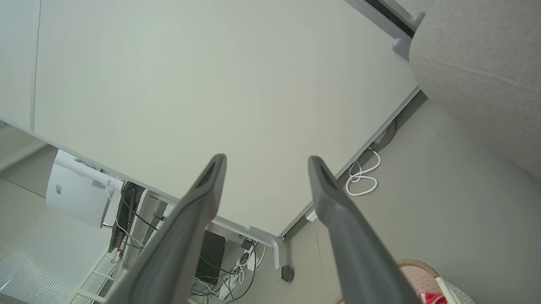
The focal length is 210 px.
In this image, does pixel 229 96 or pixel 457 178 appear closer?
pixel 457 178

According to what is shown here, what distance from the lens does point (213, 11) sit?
0.582m

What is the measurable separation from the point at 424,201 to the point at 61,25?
46.98 inches

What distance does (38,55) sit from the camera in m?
0.645

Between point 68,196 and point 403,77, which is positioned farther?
point 68,196

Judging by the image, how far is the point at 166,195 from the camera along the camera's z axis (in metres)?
0.939

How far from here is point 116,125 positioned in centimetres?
77.3

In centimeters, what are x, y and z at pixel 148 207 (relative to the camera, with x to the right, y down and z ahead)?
(-69.5, 32.9, 119.3)

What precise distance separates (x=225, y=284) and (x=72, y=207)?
1.180m

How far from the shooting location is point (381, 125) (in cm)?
74.3

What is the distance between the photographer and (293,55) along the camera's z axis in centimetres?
63.7

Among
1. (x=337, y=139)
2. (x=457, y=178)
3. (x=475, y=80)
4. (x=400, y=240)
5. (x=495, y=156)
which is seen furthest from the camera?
(x=337, y=139)

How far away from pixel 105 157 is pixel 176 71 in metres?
0.510

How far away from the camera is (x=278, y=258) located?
97.5 cm

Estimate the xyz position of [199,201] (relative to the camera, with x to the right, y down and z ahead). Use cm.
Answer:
(-2.5, 1.9, 7.7)

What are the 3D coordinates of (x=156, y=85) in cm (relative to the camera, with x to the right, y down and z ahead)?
(-37.6, -22.1, 69.2)

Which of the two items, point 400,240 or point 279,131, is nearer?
point 400,240

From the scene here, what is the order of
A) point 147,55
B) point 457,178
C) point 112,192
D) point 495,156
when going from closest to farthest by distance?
point 495,156 → point 457,178 → point 147,55 → point 112,192

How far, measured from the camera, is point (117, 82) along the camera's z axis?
2.260 feet

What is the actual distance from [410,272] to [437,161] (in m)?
0.355

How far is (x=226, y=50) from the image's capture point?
63.5cm

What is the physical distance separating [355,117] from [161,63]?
2.211 ft

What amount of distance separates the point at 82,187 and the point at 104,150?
0.586 m
